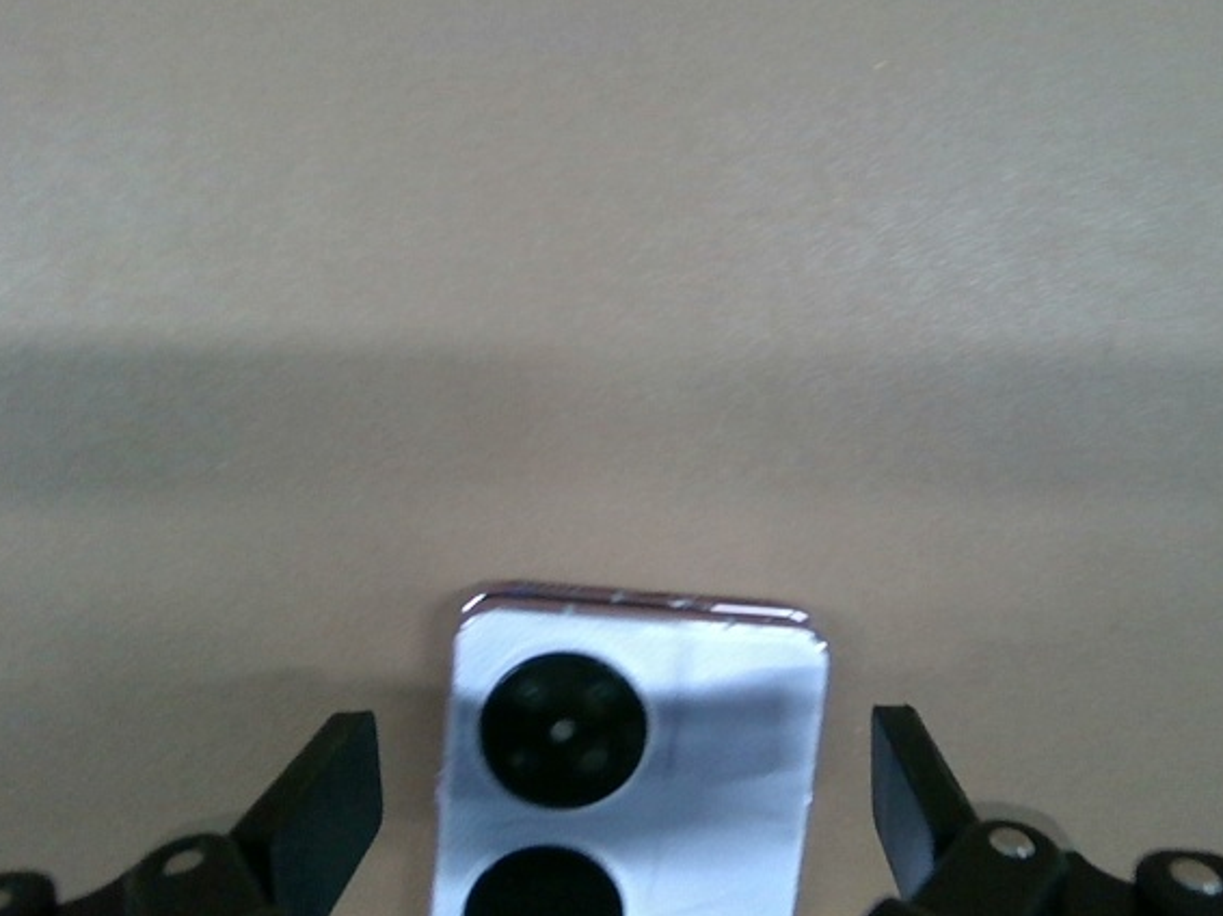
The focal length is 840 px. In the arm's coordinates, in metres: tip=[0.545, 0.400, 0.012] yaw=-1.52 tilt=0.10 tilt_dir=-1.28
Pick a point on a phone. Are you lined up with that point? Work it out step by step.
Phone: at (634, 761)
Spot straight below the gripper: (626, 722)
Error right in the picture ≈ 0.002 m
Error up in the picture ≈ -0.006 m
Picture right, in the arm's axes = (cos(yaw), sin(yaw)) = (cos(-1.52), sin(-1.52)) = (0.051, -0.999)
Picture up, in the arm's axes = (-sin(yaw), cos(yaw)) = (0.999, 0.051)
Move = error right × picture right + error up × picture up = 0.002 × (0.051, -0.999) + (-0.006) × (0.999, 0.051) = (-0.006, -0.002) m
Goal = tip + move = (0.545, 0.400) + (-0.006, -0.002) = (0.539, 0.398) m
Distance to move = √((-0.006)² + (-0.002)²) = 0.006 m
Lined up (within 0.02 m)? 0.006 < 0.02, so yes
